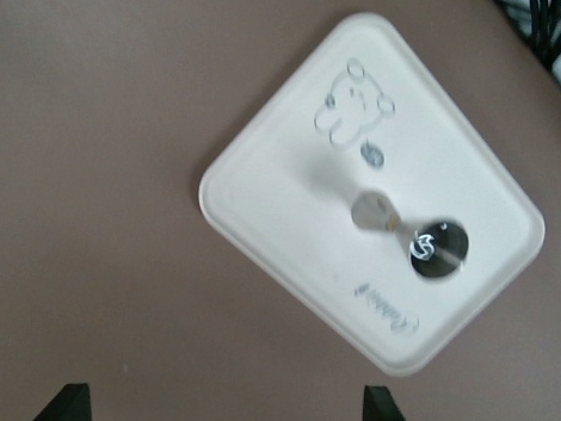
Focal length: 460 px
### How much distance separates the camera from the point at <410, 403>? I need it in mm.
515

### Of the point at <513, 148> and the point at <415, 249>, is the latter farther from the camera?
No

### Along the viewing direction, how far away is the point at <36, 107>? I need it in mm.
354

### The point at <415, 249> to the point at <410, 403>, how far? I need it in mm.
268

